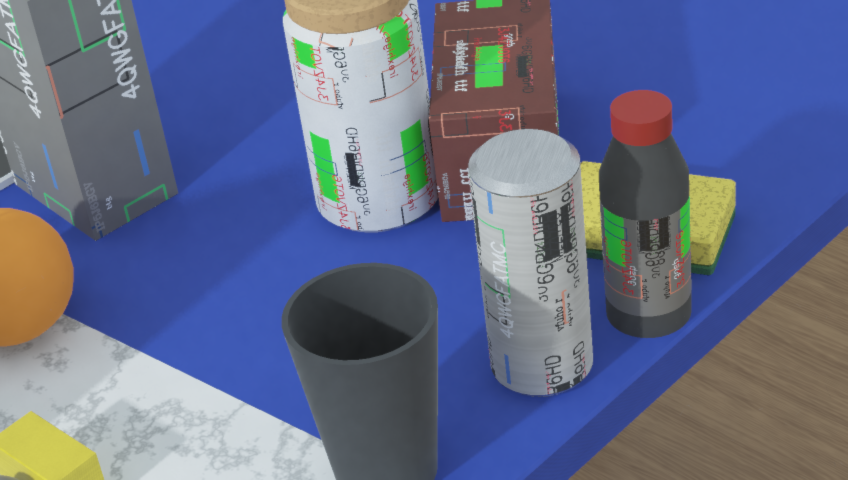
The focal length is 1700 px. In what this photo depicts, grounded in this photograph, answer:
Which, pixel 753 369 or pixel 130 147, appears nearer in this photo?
pixel 130 147

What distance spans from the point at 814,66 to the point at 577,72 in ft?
0.494

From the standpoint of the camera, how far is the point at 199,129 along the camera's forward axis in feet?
3.614

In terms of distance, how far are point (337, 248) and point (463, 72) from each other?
125 mm

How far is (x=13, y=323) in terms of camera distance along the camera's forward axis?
2.985 ft

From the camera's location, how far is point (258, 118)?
3.622 feet

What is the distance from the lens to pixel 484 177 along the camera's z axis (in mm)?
794

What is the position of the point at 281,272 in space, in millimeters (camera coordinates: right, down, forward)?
(-81, 19, 972)

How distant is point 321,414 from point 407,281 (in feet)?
0.242

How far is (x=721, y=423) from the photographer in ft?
5.999

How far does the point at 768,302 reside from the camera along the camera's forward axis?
197.7cm

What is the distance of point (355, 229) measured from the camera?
98.6 cm

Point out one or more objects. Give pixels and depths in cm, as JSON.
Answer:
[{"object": "cup", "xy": [375, 394], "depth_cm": 76.1}, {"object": "bottle", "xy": [645, 219], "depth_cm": 84.6}]

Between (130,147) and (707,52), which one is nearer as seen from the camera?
(130,147)

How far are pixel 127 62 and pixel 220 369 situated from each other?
0.194 meters

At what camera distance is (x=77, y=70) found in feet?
3.139

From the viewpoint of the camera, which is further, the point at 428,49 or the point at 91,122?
the point at 428,49

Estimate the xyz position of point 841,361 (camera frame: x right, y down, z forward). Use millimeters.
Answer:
(462, 135, 1885)
